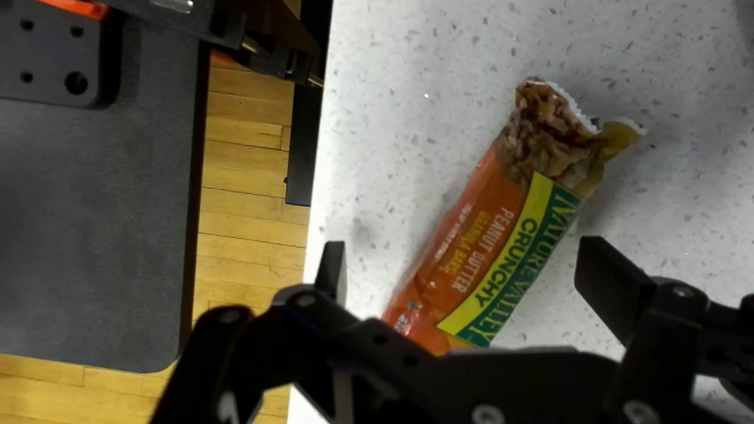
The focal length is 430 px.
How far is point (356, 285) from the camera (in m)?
0.185
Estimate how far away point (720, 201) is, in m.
0.173
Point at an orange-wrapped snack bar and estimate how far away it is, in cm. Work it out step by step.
Location: (538, 174)
Endpoints: (461, 193), (552, 250)
Size in pixels = √((552 − 461)² + (250 − 193)²) = 107 px
Real size ≈ 3.8 cm
Distance = focal length × real size ÷ size in pixels = 430 × 3.8 ÷ 107 = 15.3 cm
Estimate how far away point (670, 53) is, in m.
0.166
